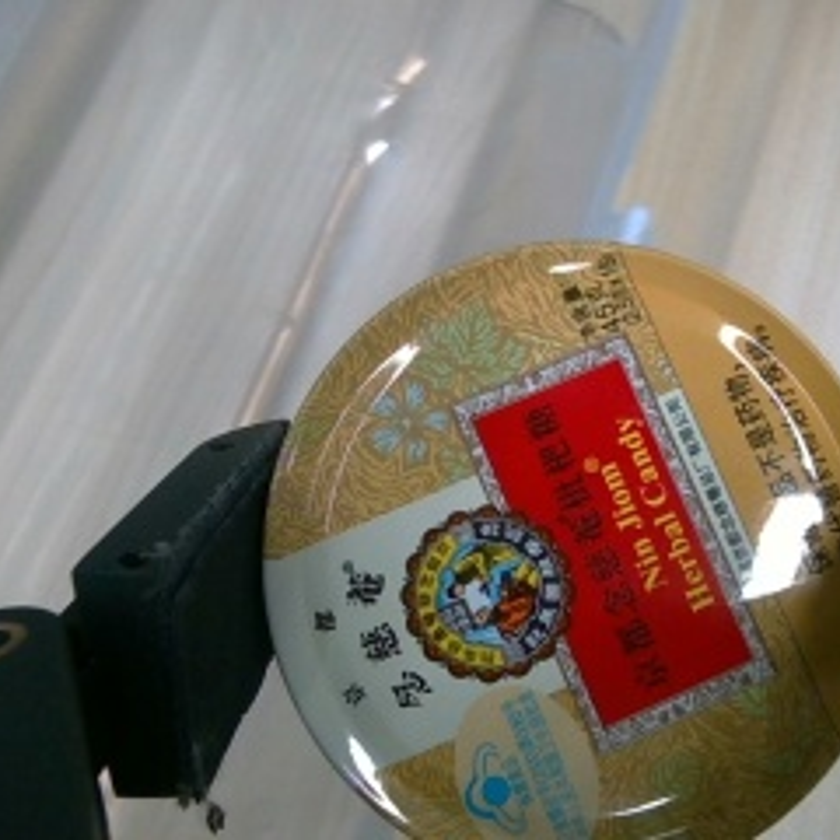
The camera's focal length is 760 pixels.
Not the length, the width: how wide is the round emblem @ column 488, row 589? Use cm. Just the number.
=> 1.6
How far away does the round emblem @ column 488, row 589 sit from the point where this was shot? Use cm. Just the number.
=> 7.7
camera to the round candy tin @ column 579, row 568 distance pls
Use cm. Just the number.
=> 7.7
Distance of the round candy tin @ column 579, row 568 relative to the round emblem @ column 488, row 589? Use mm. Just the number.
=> 9
